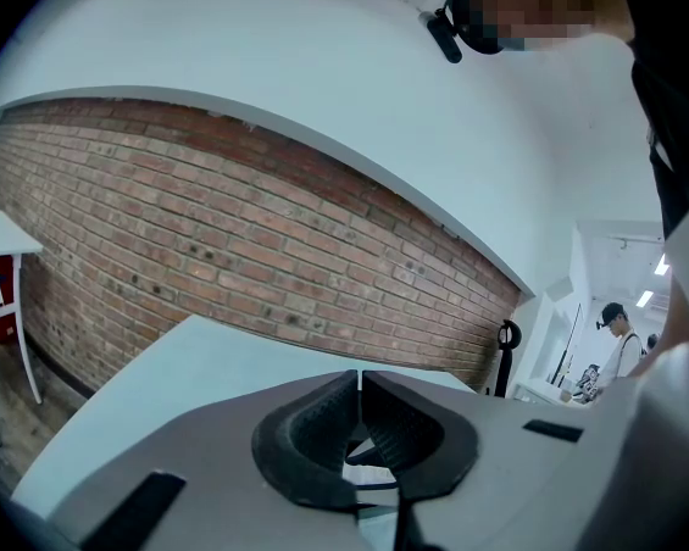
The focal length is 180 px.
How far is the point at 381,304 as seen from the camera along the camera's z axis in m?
0.729

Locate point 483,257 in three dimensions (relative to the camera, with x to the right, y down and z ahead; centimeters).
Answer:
(79.3, -10.7, 88.9)

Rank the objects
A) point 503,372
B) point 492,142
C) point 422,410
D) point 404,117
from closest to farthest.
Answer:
point 422,410 < point 404,117 < point 492,142 < point 503,372

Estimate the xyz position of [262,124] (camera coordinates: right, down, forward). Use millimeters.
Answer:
(-268, -483, 476)

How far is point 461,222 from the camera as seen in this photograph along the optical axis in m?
0.639

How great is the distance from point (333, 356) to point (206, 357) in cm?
41.4

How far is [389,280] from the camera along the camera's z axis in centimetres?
72.8

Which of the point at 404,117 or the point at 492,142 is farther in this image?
the point at 492,142

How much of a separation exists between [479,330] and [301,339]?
106.5cm

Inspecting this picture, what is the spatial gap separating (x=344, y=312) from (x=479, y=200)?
0.759 m

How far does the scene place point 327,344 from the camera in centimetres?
68.2

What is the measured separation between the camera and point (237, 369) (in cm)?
38.8

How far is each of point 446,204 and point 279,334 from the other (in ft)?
2.559

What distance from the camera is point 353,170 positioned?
2.067 feet

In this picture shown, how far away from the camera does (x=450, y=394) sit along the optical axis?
6.9 centimetres

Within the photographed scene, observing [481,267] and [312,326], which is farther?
[481,267]

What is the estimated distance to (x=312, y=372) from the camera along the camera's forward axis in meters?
0.505

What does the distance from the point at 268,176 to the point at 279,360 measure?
58.7 centimetres

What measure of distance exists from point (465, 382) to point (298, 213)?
4.649 ft

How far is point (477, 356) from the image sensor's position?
99.9 cm

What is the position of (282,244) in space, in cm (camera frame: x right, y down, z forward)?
(-20.7, -10.4, 59.8)

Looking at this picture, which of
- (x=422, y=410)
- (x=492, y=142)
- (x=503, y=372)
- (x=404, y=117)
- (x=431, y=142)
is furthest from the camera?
(x=503, y=372)
